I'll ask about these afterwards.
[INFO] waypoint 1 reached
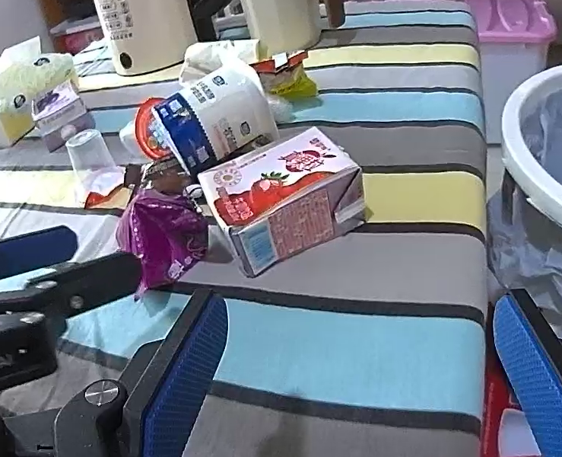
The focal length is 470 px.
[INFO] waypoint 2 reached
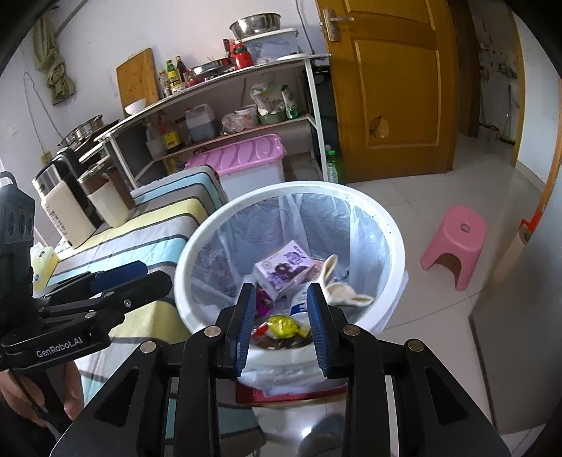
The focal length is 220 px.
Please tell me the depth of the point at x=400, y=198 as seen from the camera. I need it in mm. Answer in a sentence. The depth of the point at x=400, y=198 is 1008 mm.
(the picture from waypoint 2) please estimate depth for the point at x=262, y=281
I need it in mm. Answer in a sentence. Relative to the camera, the point at x=262, y=281 sits at a depth of 276 mm.
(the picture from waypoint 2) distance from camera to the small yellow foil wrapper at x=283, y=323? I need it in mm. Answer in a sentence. The small yellow foil wrapper at x=283, y=323 has a depth from the camera of 222 mm.
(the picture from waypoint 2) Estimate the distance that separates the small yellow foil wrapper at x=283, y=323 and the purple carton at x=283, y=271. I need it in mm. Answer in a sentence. The direct distance between the small yellow foil wrapper at x=283, y=323 and the purple carton at x=283, y=271 works out to 76 mm.
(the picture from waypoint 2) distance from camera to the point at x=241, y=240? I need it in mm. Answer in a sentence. Seen from the camera, the point at x=241, y=240 lies at a depth of 316 mm.
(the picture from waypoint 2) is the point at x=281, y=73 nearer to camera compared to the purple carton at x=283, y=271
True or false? False
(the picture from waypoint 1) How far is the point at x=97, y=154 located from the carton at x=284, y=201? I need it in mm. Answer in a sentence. Measured point to point, the point at x=97, y=154 and the carton at x=284, y=201 are 172 mm apart.
